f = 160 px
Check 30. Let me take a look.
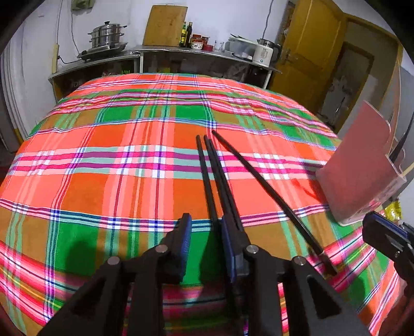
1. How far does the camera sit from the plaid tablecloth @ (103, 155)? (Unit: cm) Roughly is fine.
Looks like 15 cm.
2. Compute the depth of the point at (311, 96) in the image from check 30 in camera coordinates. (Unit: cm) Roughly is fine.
Looks like 136 cm.
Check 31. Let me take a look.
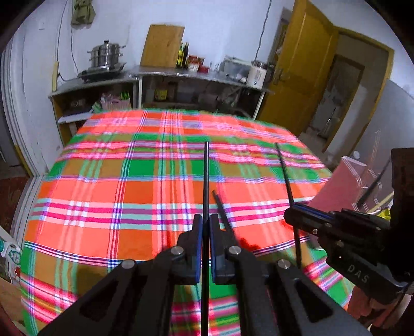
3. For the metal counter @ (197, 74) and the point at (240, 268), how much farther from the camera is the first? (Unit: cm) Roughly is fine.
96 cm, approximately.
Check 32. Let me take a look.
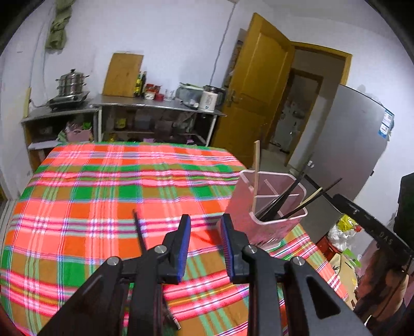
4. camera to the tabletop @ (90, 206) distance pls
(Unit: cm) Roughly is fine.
Estimated at 27 cm.
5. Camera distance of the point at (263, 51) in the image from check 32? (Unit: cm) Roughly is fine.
Maybe 121 cm.
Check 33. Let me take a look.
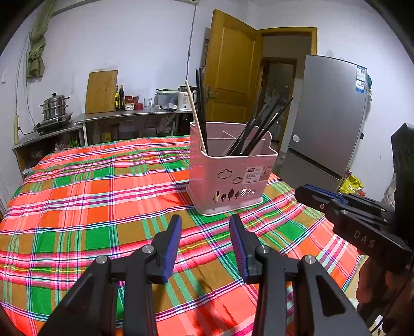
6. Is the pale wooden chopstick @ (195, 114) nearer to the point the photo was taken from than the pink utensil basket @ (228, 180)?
yes
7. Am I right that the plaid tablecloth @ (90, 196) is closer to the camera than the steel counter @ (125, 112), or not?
yes
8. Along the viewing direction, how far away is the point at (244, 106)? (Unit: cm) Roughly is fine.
That's 182 cm.
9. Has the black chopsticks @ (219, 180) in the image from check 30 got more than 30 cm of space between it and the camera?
no
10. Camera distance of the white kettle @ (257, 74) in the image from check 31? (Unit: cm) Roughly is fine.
Around 104 cm.
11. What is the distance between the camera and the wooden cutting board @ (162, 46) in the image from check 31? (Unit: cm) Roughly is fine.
Close to 99 cm.
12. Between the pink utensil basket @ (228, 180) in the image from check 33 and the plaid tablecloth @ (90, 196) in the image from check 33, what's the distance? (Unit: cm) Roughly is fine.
About 27 cm apart.
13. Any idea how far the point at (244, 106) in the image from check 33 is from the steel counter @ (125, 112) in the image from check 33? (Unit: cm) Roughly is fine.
They're about 139 cm apart.
